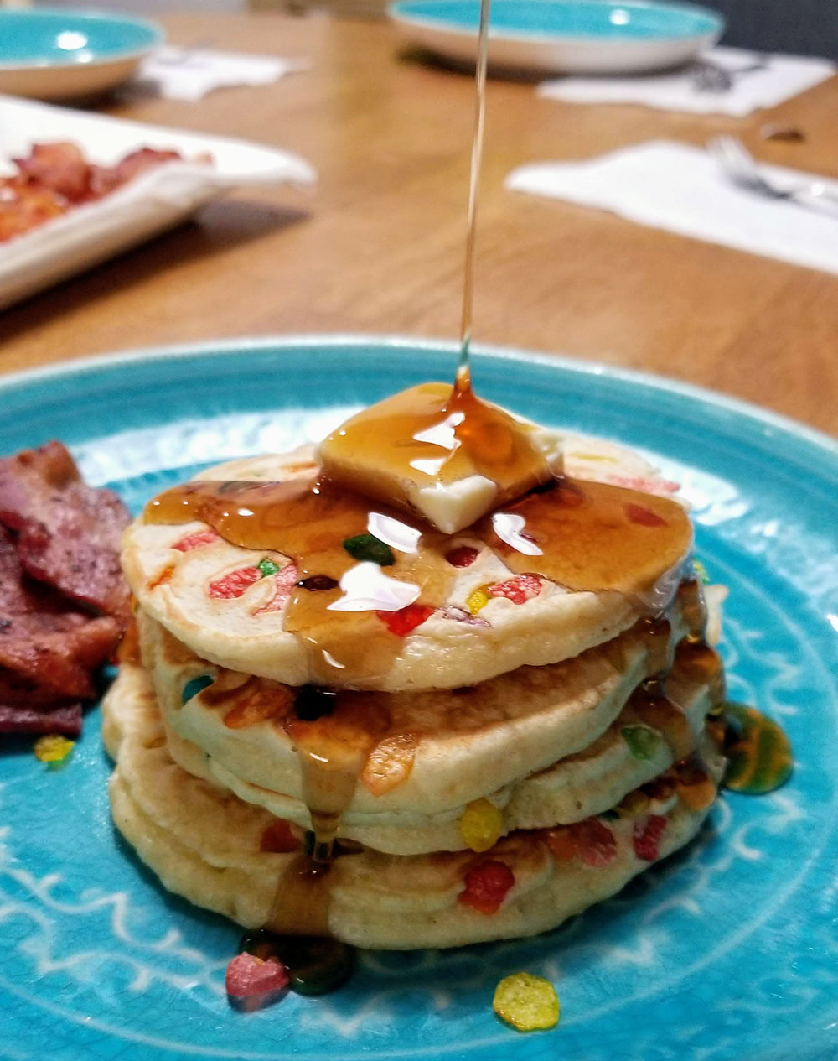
Judging by the image, how wide do you think the pat of butter at <439, 455> is in cm? Answer in a sentence.
Edge to edge, the pat of butter at <439, 455> spans 3.0 centimetres.

How much distance separates the camera from the metal fork at <721, 73> in cm? Answer in a sentence.
The picture puts the metal fork at <721, 73> at a depth of 95.4 centimetres.

Compute the depth of the top pancake at <407, 657> in camera coordinates. I need it in cm. Answer in a sentence.
The camera sees the top pancake at <407, 657> at a depth of 30.7 centimetres.

Can you estimate how long the pat of butter at <439, 455> is in cm? Answer in a sentence.
A ruler laid along the pat of butter at <439, 455> would read about 5.0 centimetres.

What's the depth of the pat of butter at <439, 455> in this frame in cm? Answer in a sentence.
From the viewpoint of this photo, the pat of butter at <439, 455> is 32.6 centimetres away.

